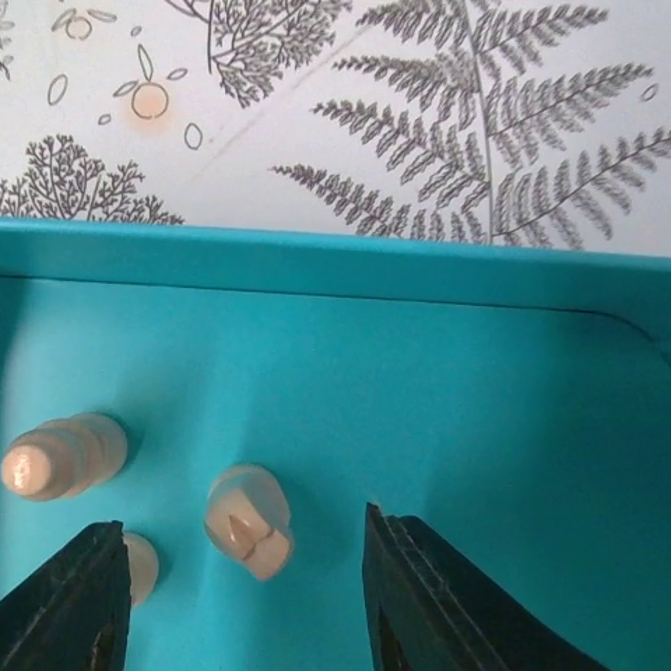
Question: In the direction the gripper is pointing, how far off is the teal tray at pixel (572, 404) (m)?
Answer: 0.048 m

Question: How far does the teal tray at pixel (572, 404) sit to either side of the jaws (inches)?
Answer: right by 2.8 in

